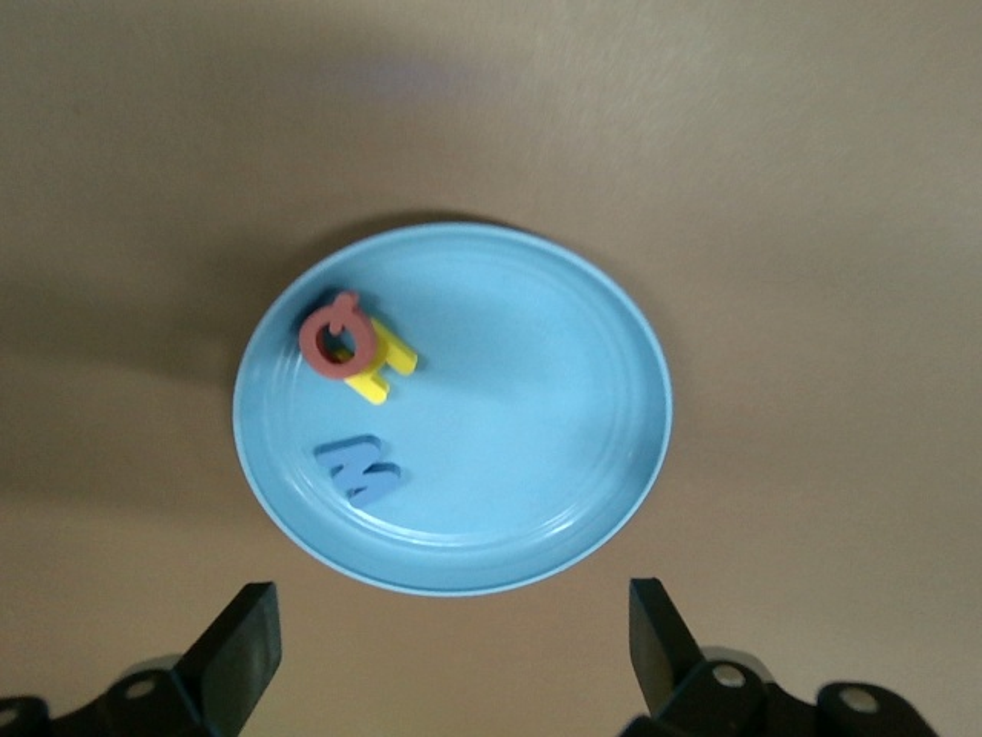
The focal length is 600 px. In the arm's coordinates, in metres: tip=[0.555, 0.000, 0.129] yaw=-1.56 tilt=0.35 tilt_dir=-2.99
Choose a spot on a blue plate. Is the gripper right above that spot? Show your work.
Blue plate: pixel (507, 508)
Where the gripper would land: (453, 375)
Error right in the image ~ 0.025 m
Error up in the image ~ -0.079 m
Image right, in the arm's axes = (cos(yaw), sin(yaw)) = (cos(-1.56), sin(-1.56)) = (0.011, -1.000)
Image up, in the arm's axes = (-sin(yaw), cos(yaw)) = (1.000, 0.011)
Move = error right * image right + error up * image up = 0.025 * (0.011, -1.000) + (-0.079) * (1.000, 0.011) = (-0.079, -0.026) m
Target = tip + move = (0.555, 0.000) + (-0.079, -0.026) = (0.476, -0.026) m
Length of the move = sqrt((-0.079)**2 + (-0.026)**2) = 0.083 m
Lined up (within 0.02 m)? 0.083 >= 0.02, so no
